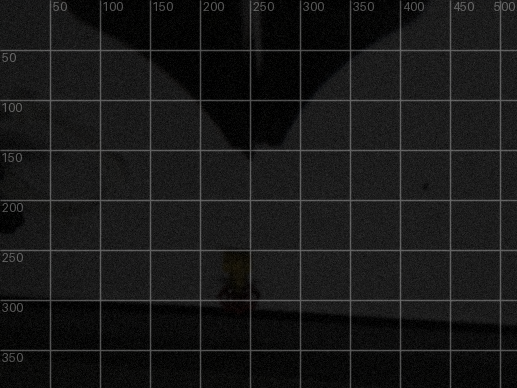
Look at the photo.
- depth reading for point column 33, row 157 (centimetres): 39.6
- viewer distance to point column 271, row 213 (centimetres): 42.6
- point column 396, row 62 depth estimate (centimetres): 30.8
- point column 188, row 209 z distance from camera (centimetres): 43.0
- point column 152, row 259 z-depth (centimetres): 49.2
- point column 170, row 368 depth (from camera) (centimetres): 47.8
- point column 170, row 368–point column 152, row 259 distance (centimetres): 13.2
